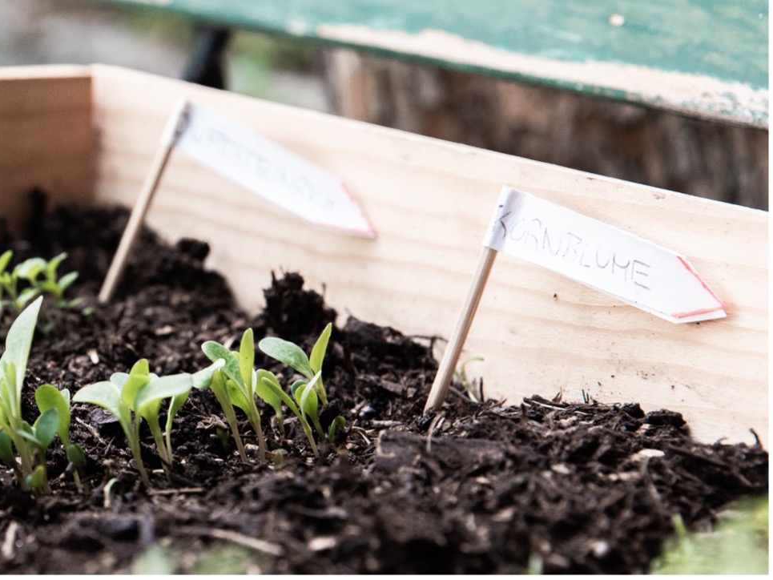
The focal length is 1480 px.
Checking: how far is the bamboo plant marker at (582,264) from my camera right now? 401 millimetres
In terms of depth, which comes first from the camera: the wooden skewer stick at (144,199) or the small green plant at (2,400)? The small green plant
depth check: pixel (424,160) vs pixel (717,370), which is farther Pixel (424,160)
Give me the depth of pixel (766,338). 378 millimetres
